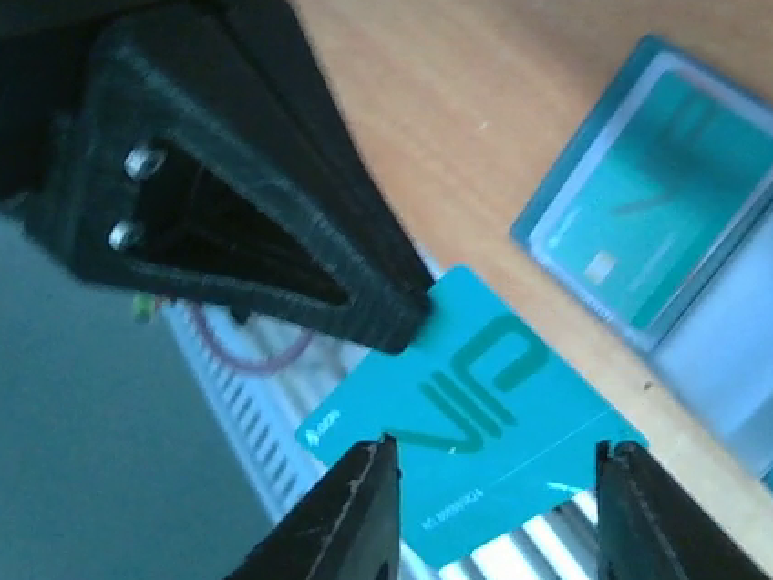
(1) Check whether the teal card @ [494, 424] sits less than 30 mm away from the jaw tips.
Solution: nope
